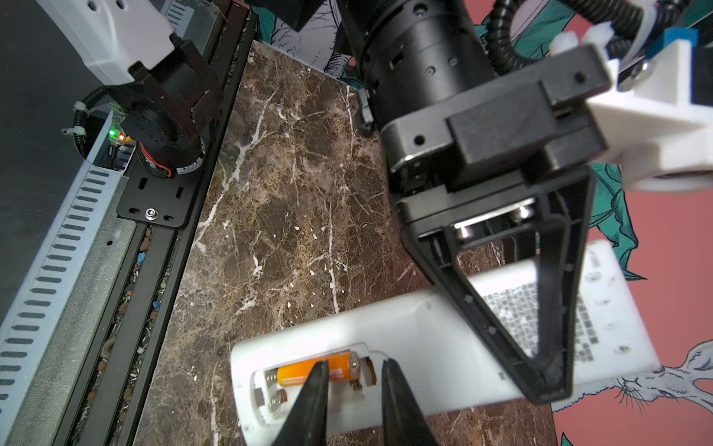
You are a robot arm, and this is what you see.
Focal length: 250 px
Prompt: If the white remote control seen at (424,332) were nudged slightly leftward in the image, would it get farther sideways from the orange battery seen at (297,372)?
Response: no

Prompt: If a scanner read the photo column by column starting from the left, which would it reach first: the white remote control seen at (424,332) or the orange battery seen at (297,372)?
Response: the orange battery

